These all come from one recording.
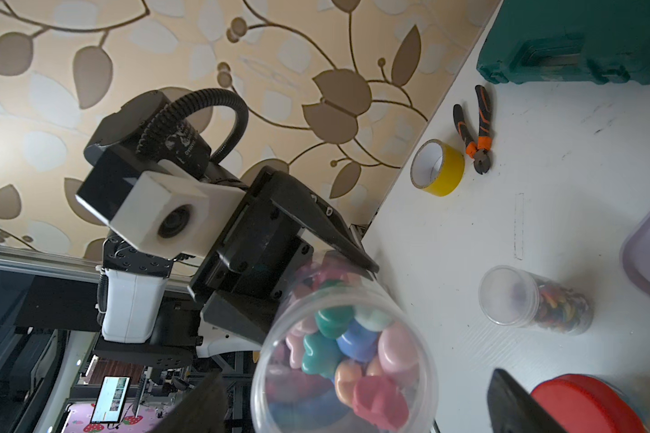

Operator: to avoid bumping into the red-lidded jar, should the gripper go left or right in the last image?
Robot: Left
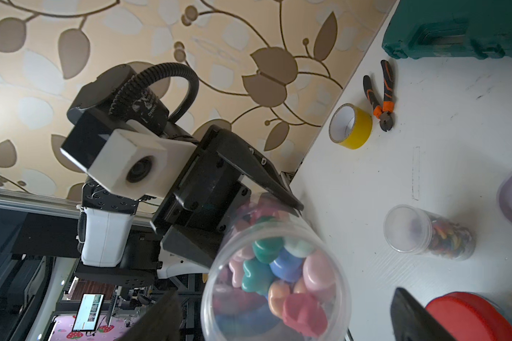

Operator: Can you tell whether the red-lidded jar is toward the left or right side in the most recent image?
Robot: Right
